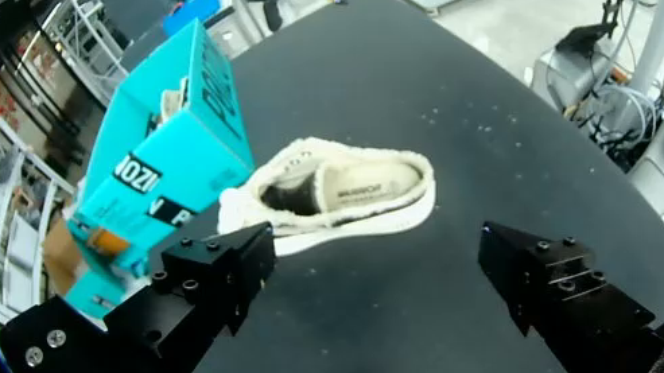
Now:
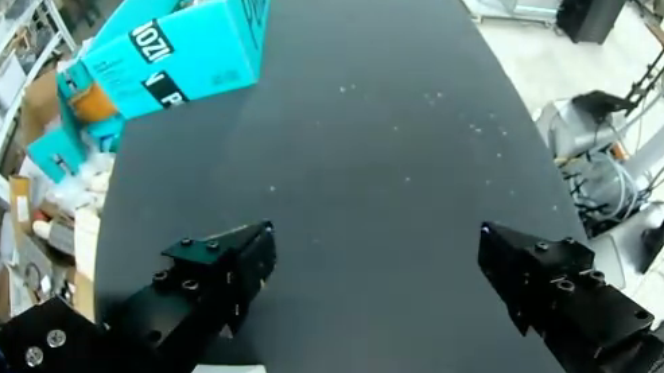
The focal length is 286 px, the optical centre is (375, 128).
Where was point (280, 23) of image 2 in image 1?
[253, 102]
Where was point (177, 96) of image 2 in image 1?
[184, 213]
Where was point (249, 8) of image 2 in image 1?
[216, 103]
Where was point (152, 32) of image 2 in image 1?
[134, 165]
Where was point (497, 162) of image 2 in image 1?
[519, 150]
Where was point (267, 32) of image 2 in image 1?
[244, 117]
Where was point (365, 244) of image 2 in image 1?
[427, 289]
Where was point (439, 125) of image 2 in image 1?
[448, 141]
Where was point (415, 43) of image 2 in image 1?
[389, 68]
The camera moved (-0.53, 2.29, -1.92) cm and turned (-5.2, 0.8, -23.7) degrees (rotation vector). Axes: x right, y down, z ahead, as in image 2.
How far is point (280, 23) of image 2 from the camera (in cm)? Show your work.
In image 1: (253, 102)
Lens distortion: too large to triangulate
Depth ≈ 51.6 cm
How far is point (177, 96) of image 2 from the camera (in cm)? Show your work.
In image 1: (184, 213)
Lens distortion: too large to triangulate
Depth ≈ 37.8 cm
